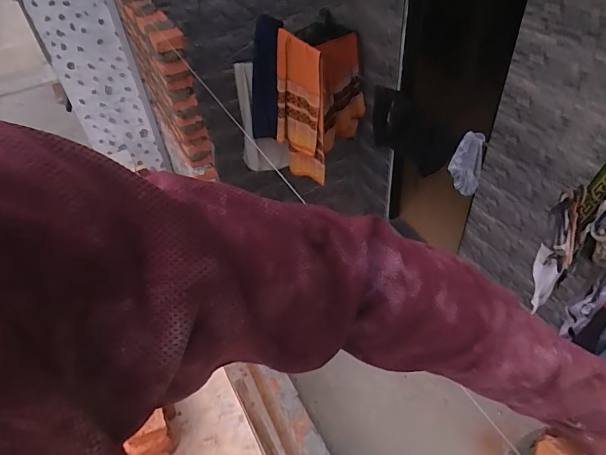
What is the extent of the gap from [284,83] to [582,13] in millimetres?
1228

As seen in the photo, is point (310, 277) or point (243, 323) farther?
point (310, 277)

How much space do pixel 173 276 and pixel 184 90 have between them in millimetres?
1531

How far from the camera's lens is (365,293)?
10.61 inches

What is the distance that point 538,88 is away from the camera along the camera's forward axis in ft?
5.888

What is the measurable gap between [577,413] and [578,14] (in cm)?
173.7

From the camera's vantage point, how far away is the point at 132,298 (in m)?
0.144

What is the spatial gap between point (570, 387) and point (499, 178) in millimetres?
2065

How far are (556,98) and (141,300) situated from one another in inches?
78.69

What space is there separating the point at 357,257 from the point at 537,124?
2.003m

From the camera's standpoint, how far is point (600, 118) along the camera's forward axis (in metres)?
1.606

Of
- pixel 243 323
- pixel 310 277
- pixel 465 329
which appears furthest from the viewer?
pixel 465 329

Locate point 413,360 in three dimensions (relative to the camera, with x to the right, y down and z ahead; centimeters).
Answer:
(7.9, 9.5, 30.3)

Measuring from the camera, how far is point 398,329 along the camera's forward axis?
28.5cm

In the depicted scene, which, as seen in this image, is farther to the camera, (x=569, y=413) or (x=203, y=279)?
(x=569, y=413)

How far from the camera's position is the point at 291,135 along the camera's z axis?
229.7cm

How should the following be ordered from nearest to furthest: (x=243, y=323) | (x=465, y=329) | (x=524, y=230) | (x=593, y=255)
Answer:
(x=243, y=323), (x=465, y=329), (x=593, y=255), (x=524, y=230)

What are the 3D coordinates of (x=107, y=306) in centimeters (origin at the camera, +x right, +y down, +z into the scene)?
(-6.4, 2.6, 13.8)

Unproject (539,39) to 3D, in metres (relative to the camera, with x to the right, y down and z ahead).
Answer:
(0.974, -0.772, 1.740)

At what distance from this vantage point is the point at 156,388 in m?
0.161

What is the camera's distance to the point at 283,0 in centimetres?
247.6

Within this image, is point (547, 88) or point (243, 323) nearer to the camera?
point (243, 323)

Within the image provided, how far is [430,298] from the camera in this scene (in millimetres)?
280
